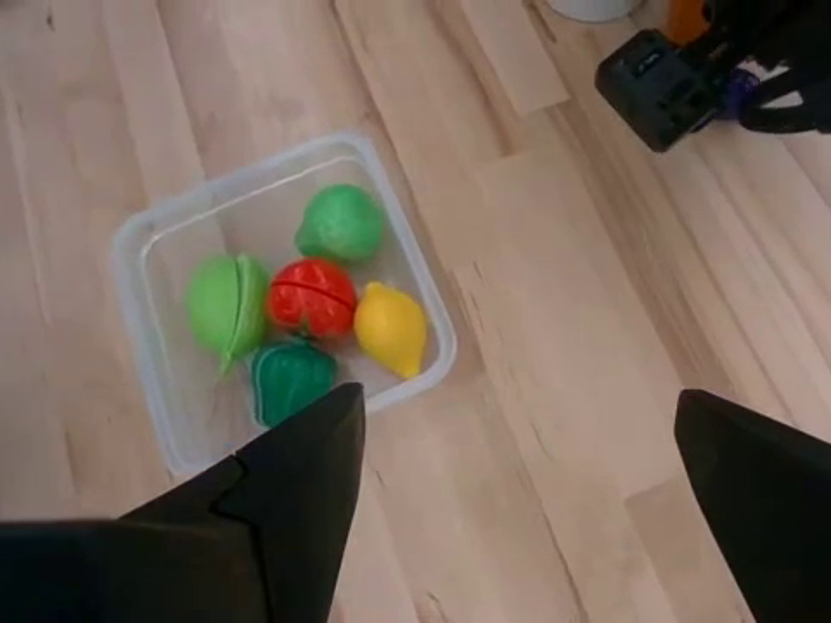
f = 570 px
Question: Would you mind estimating how wide the red tomato located at (315, 296) is?
(A) 8 cm
(B) 3 cm
(C) 5 cm
Answer: (C) 5 cm

Question: Tell me if the yellow lemon located at (392, 327) is wider than 10 cm.
(A) Yes
(B) No
Answer: (B) No

Question: The yellow lemon located at (392, 327) is how far from the red tomato located at (315, 296)?
(A) 10 cm
(B) 2 cm
(C) 5 cm
Answer: (C) 5 cm

